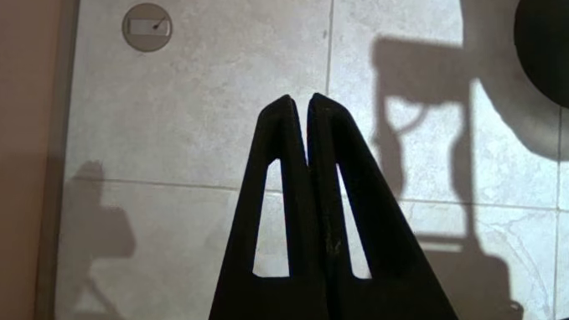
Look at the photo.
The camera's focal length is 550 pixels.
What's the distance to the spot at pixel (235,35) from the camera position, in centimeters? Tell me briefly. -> That's 65.5 cm.
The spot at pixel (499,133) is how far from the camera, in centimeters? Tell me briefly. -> I'd say 70.1 cm.
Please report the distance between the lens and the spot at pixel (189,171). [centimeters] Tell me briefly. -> Its depth is about 64.3 cm.
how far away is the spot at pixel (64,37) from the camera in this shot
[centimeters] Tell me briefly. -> The spot at pixel (64,37) sits about 58.0 cm away.
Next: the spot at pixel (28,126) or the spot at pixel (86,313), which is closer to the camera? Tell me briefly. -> The spot at pixel (28,126) is the nearer one.
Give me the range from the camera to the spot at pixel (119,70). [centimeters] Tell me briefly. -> Around 63.2 cm.
